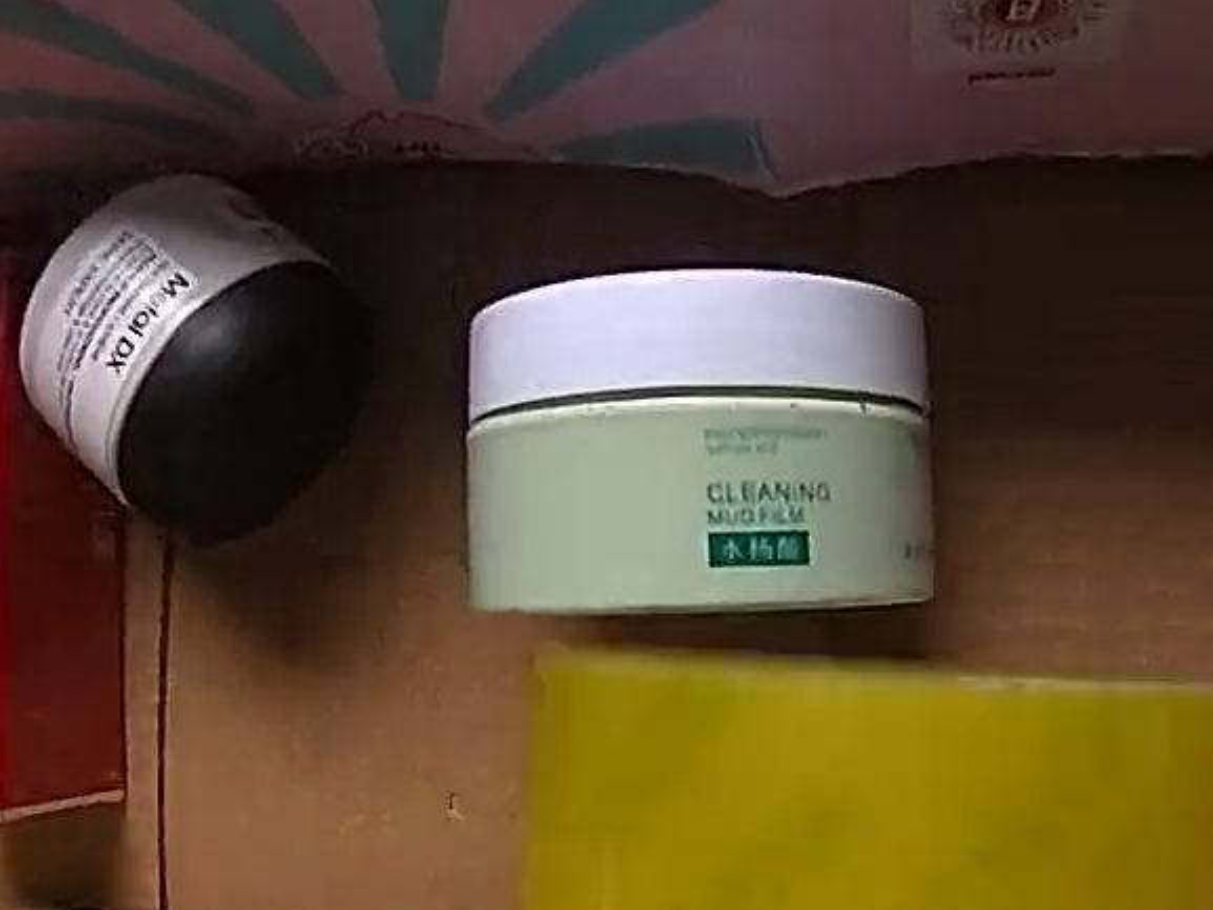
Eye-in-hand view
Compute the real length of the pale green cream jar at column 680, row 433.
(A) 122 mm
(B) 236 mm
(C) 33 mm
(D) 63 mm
D
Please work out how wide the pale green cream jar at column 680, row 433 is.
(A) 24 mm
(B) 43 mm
B
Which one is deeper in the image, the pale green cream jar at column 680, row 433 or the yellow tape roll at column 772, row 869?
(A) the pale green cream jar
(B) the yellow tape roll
A
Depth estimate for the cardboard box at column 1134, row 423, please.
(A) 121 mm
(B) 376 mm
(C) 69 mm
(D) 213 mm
D
